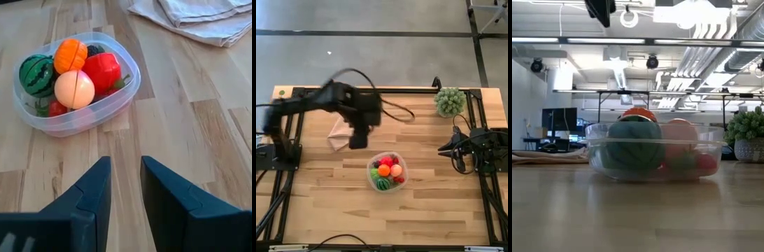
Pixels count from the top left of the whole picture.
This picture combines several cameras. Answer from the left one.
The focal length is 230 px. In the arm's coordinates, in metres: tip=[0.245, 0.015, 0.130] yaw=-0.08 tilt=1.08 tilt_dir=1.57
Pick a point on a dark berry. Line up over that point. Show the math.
Dark berry: at (94, 51)
Spot straight below the gripper: (140, 240)
Offset right in the image ~ -0.040 m
Offset up in the image ~ 0.229 m
Image right, in the arm's axes = (cos(yaw), sin(yaw)) = (cos(-0.08), sin(-0.08)) = (0.997, -0.080)
Image up, in the arm's axes = (-sin(yaw), cos(yaw)) = (0.080, 0.997)
Move = offset right * image right + offset up * image up = -0.040 * (0.997, -0.080) + 0.229 * (0.080, 0.997) = (-0.022, 0.232) m
Goal = tip + move = (0.245, 0.015) + (-0.022, 0.232) = (0.223, 0.247) m
Distance to move = sqrt((-0.022)**2 + 0.232**2) = 0.233 m
Lined up before moving (within 0.02 m)? 0.233 >= 0.02, so no
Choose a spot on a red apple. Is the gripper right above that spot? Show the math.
Red apple: at (101, 70)
Spot straight below the gripper: (140, 240)
Offset right in the image ~ -0.030 m
Offset up in the image ~ 0.189 m
Image right, in the arm's axes = (cos(yaw), sin(yaw)) = (cos(-0.08), sin(-0.08)) = (0.997, -0.080)
Image up, in the arm's axes = (-sin(yaw), cos(yaw)) = (0.080, 0.997)
Move = offset right * image right + offset up * image up = -0.030 * (0.997, -0.080) + 0.189 * (0.080, 0.997) = (-0.015, 0.191) m
Goal = tip + move = (0.245, 0.015) + (-0.015, 0.191) = (0.230, 0.206) m
Distance to move = sqrt((-0.015)**2 + 0.191**2) = 0.192 m
Lined up (within 0.02 m)? 0.192 >= 0.02, so no
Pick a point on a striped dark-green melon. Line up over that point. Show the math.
Striped dark-green melon: at (36, 73)
Spot straight below the gripper: (140, 240)
Offset right in the image ~ -0.117 m
Offset up in the image ~ 0.191 m
Image right, in the arm's axes = (cos(yaw), sin(yaw)) = (cos(-0.08), sin(-0.08)) = (0.997, -0.080)
Image up, in the arm's axes = (-sin(yaw), cos(yaw)) = (0.080, 0.997)
Move = offset right * image right + offset up * image up = -0.117 * (0.997, -0.080) + 0.191 * (0.080, 0.997) = (-0.101, 0.200) m
Goal = tip + move = (0.245, 0.015) + (-0.101, 0.200) = (0.144, 0.215) m
Distance to move = sqrt((-0.101)**2 + 0.200**2) = 0.224 m
Lined up before moving (within 0.02 m)? 0.224 >= 0.02, so no
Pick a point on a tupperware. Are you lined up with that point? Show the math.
Tupperware: at (75, 125)
Spot straight below the gripper: (140, 240)
Offset right in the image ~ -0.063 m
Offset up in the image ~ 0.116 m
Image right, in the arm's axes = (cos(yaw), sin(yaw)) = (cos(-0.08), sin(-0.08)) = (0.997, -0.080)
Image up, in the arm's axes = (-sin(yaw), cos(yaw)) = (0.080, 0.997)
Move = offset right * image right + offset up * image up = -0.063 * (0.997, -0.080) + 0.116 * (0.080, 0.997) = (-0.054, 0.121) m
Goal = tip + move = (0.245, 0.015) + (-0.054, 0.121) = (0.191, 0.136) m
Distance to move = sqrt((-0.054)**2 + 0.121**2) = 0.133 m
Lined up (within 0.02 m)? 0.133 >= 0.02, so no
